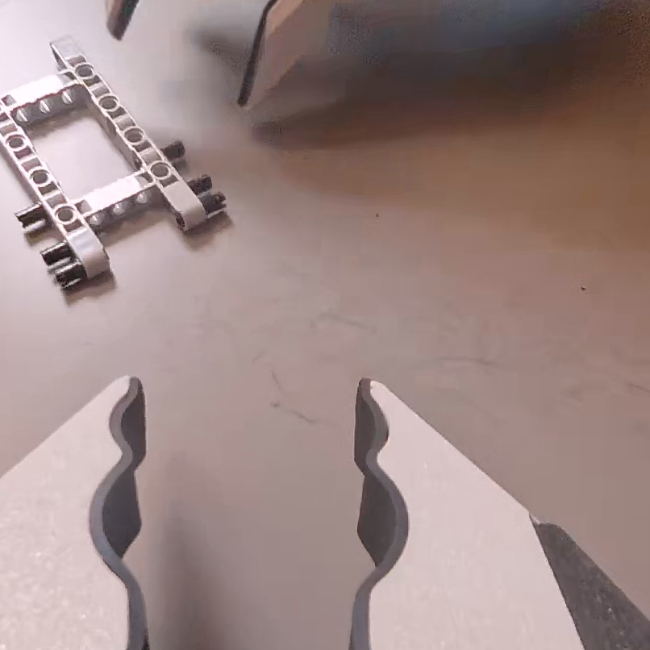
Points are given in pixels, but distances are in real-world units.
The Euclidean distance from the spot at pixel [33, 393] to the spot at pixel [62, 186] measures 7.2 centimeters.
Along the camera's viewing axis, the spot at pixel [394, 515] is 9.5 centimeters out.
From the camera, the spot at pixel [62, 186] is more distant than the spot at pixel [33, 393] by 3.9 centimeters.
